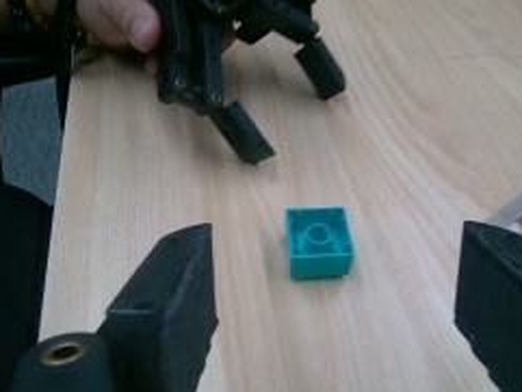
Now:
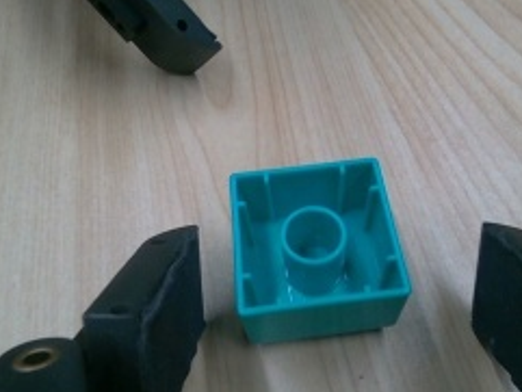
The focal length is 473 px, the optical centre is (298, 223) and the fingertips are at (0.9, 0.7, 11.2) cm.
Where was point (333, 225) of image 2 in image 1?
[325, 231]
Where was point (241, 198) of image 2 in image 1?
[290, 217]
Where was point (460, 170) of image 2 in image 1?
[382, 218]
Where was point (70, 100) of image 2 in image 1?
[195, 171]
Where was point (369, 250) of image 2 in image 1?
[339, 242]
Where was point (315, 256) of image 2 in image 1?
[318, 241]
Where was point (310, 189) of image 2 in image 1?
[316, 217]
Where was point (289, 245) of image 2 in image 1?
[309, 236]
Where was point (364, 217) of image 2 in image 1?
[338, 230]
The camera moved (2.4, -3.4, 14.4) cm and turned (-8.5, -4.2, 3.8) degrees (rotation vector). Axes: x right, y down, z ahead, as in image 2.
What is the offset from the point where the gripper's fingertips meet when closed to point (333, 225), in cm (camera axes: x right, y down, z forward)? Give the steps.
Match in image 1: (325, 231)
Lens distortion: small
Without the rotation = (325, 231) rotated by (8.5, 4.2, -3.8) degrees = (359, 157)
Disparity in y = 157 - 225 = -68 px
Pixels from centre = 157 - 223 = -66 px
Depth = (focal length · move down - pixels from centre · move ahead) / disparity = (473 · (-3.4) - (-66) · 14.4) / (-68) = (-1608.2 - (-950.4)) / (-68) = -657.8 / (-68) = 9.7 cm
Right of the camera = (x - centre x) · depth / focal length = (333 - 298) · 9.7 / 473 = 0.7 cm
Down from the camera = (y - centre y) · depth / focal length = (225 - 223) · 9.7 / 473 = 0.0 cm
Offset = (right, down, depth) - fingertips = (0.7, 0.0, 9.7) - (0.9, 0.7, 11.2) = (-0.2, -0.7, -1.5) cm
If I closed now, would that point be between the fingertips? maybe
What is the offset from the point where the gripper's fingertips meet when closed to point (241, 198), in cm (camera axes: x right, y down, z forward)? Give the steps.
Match in image 1: (290, 217)
Lens distortion: small
Without the rotation = (290, 217) rotated by (8.5, 4.2, -3.8) degrees = (322, 146)
Disparity in x = 322 - 241 = 81 px
Pixels from centre = 322 - 298 = 24 px
Depth = (focal length · move right - pixels from centre · move ahead) / disparity = (473 · 2.4 - 24 · 14.4) / 81 = (1135.2 - 345.6) / 81 = 789.6 / 81 = 9.7 cm
Right of the camera = (x - centre x) · depth / focal length = (241 - 298) · 9.7 / 473 = -1.2 cm
Down from the camera = (y - centre y) · depth / focal length = (198 - 223) · 9.7 / 473 = -0.5 cm
Offset = (right, down, depth) - fingertips = (-1.2, -0.5, 9.7) - (0.9, 0.7, 11.2) = (-2.1, -1.2, -1.5) cm
If I closed now, would that point be between the fingertips? maybe
